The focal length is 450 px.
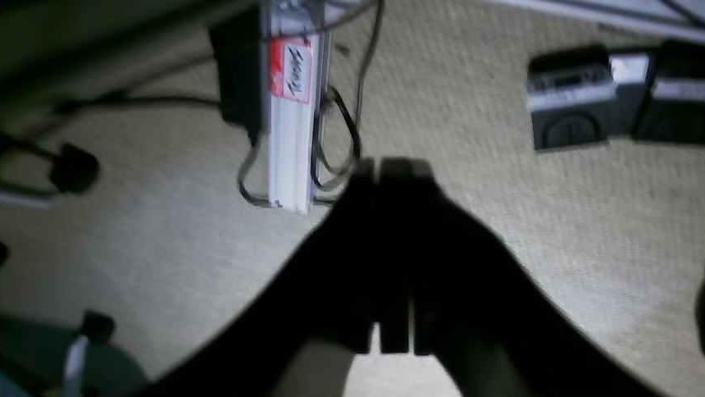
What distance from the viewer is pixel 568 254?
2.116 ft

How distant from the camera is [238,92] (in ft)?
1.918

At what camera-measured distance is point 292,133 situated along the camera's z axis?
59.8 centimetres

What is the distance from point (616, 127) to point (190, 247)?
756 mm

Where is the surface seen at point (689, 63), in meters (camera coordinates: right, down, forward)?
(0.336, -0.135, 0.417)

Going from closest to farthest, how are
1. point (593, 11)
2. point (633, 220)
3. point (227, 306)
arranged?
point (593, 11), point (633, 220), point (227, 306)

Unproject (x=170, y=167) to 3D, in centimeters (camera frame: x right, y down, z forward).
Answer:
(-30.3, -5.1, 79.9)

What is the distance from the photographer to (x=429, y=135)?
0.597 meters

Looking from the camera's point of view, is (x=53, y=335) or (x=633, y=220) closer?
(x=633, y=220)

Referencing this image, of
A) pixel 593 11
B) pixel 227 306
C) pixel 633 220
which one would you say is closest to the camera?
pixel 593 11

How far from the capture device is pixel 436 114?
1.894ft

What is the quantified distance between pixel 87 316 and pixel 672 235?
4.026 ft

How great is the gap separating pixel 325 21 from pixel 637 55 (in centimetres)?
34.4

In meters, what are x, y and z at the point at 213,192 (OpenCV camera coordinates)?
(-0.235, -0.010, 0.806)

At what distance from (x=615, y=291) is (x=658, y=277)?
0.065 meters

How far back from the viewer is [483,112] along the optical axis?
559 millimetres

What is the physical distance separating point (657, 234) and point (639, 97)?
0.227m

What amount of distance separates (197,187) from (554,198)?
1.908ft

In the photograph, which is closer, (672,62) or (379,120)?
(672,62)

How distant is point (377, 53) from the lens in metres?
0.555

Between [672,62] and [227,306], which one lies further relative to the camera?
[227,306]

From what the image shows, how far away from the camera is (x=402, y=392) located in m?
1.001

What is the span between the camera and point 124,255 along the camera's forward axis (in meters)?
0.967
